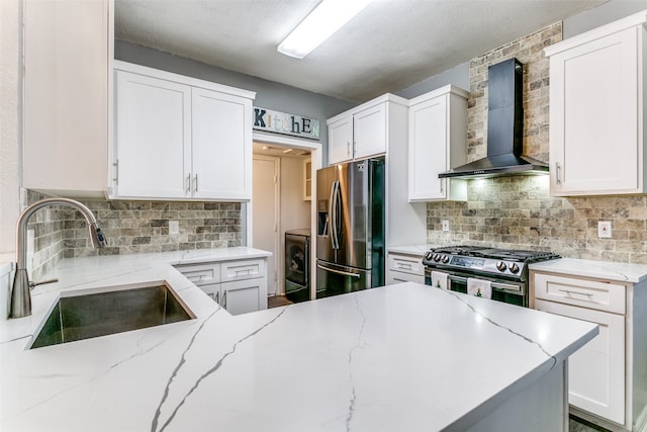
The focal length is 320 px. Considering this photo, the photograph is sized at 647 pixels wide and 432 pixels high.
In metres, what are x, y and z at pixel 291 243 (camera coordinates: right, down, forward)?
(-0.47, 0.40, 4.66)

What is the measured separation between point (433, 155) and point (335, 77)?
132 cm

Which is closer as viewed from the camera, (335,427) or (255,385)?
(335,427)

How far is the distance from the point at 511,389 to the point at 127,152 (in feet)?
8.60

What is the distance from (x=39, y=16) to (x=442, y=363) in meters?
1.95

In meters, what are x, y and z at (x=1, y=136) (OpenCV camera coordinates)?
(-1.20, -0.30, 1.18)

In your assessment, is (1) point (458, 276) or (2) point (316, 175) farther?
(2) point (316, 175)

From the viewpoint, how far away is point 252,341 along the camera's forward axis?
0.80 m

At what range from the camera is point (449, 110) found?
2.90 meters

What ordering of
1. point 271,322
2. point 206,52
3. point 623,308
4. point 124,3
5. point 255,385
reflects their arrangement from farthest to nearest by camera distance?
point 206,52, point 124,3, point 623,308, point 271,322, point 255,385

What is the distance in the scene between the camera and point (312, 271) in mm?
3758

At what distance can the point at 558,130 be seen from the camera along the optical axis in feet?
7.25

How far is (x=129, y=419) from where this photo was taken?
50cm

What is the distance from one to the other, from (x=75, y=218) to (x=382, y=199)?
2.55m

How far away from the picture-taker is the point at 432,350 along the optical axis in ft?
2.47

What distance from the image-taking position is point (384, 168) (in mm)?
3088

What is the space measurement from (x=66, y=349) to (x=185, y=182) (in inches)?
76.9

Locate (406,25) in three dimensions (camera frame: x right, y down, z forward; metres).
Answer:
(0.64, -1.47, 2.46)

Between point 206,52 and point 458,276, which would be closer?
point 458,276

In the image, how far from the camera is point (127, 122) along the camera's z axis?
2332mm

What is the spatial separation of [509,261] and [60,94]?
103 inches

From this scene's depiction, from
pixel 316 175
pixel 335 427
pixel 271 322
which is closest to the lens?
pixel 335 427

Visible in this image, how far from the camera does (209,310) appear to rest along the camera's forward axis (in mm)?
1079
